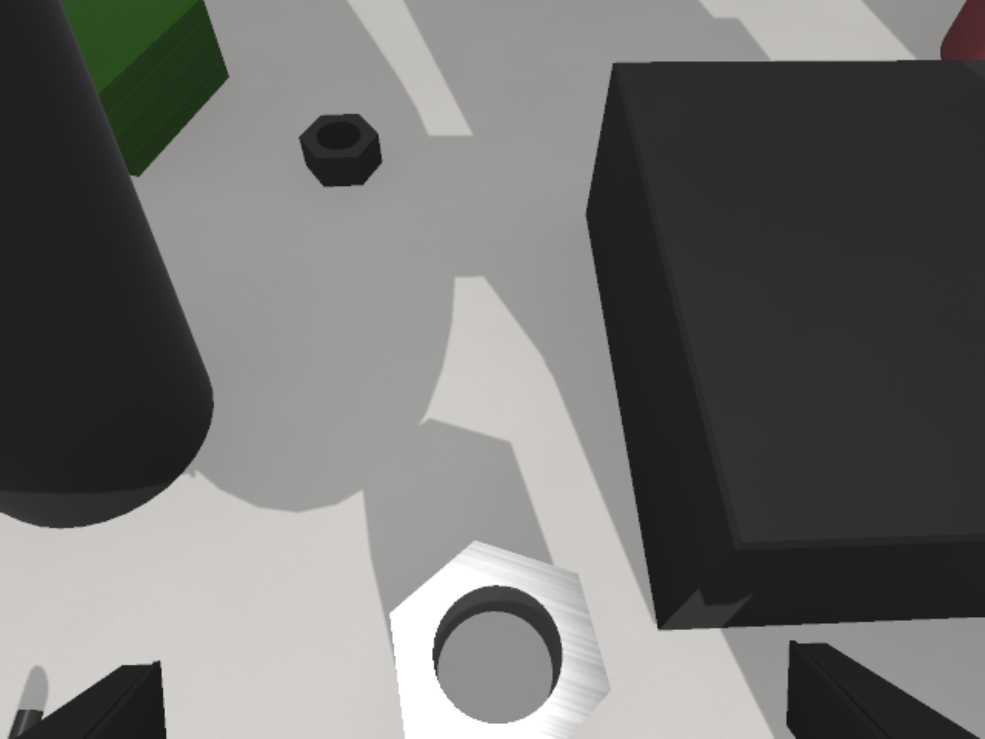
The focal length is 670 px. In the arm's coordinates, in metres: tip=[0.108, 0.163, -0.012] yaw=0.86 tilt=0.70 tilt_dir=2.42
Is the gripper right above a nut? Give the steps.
Nut: pixel (517, 596)
Where the gripper would land if it went straight down: (479, 720)
Error right in the picture ~ 0.007 m
Error up in the picture ~ 0.018 m
Picture right, in the arm's axes = (cos(yaw), sin(yaw)) = (cos(0.86), sin(0.86)) = (0.652, 0.758)
Picture up, in the arm's axes = (-sin(yaw), cos(yaw)) = (-0.758, 0.652)
Move = error right * picture right + error up * picture up = 0.007 * (0.652, 0.758) + 0.018 * (-0.758, 0.652) = (-0.009, 0.017) m
Goal = tip + move = (0.108, 0.163) + (-0.009, 0.017) = (0.099, 0.180) m
Distance to move = sqrt((-0.009)**2 + 0.017**2) = 0.019 m
Lined up (within 0.02 m)? 0.019 < 0.02, so yes
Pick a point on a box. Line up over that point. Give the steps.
Box: pixel (799, 334)
Where the gripper would land if it went straight down: (479, 720)
Error right in the picture ~ 0.051 m
Error up in the picture ~ 0.048 m
Picture right, in the arm's axes = (cos(yaw), sin(yaw)) = (cos(0.86), sin(0.86)) = (0.652, 0.758)
Picture up, in the arm's axes = (-sin(yaw), cos(yaw)) = (-0.758, 0.652)
Move = error right * picture right + error up * picture up = 0.051 * (0.652, 0.758) + 0.048 * (-0.758, 0.652) = (-0.003, 0.070) m
Goal = tip + move = (0.108, 0.163) + (-0.003, 0.070) = (0.105, 0.233) m
Distance to move = sqrt((-0.003)**2 + 0.070**2) = 0.070 m
Lined up before moving (within 0.02 m)? 0.070 >= 0.02, so no
